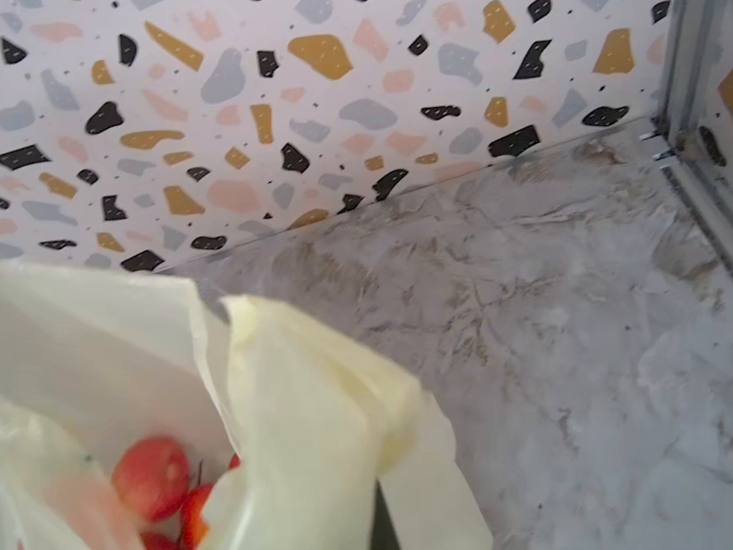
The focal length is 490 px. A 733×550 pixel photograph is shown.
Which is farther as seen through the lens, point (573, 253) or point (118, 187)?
point (118, 187)

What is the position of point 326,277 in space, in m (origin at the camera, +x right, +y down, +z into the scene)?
(-0.046, 0.000, 0.559)

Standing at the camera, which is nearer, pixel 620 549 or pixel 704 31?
pixel 620 549

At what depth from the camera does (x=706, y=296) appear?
0.424 m

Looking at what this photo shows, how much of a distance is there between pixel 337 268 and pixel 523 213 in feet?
0.688

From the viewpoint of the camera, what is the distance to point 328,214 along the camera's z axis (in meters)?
0.618

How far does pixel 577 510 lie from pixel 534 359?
11.0cm

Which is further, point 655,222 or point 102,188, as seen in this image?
point 102,188

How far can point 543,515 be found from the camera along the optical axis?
0.387 meters

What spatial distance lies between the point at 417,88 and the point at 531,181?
0.157m

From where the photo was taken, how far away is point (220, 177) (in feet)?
1.825

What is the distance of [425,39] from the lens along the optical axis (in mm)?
446

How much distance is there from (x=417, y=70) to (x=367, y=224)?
17.6cm

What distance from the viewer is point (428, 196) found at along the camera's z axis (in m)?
0.568

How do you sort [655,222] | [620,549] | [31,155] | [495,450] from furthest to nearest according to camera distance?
[31,155] > [655,222] > [495,450] > [620,549]

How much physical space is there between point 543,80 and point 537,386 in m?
0.283

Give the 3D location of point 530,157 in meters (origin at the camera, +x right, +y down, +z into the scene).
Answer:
(0.184, -0.127, 0.551)

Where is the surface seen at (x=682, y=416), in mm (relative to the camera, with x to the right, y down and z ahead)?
(237, 96, 389)

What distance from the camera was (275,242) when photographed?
60.8 cm

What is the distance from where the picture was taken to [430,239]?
0.537 m

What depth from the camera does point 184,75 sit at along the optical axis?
1.484 feet

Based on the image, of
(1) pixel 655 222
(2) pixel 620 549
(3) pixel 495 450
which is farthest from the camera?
(1) pixel 655 222

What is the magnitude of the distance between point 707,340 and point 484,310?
0.577 ft
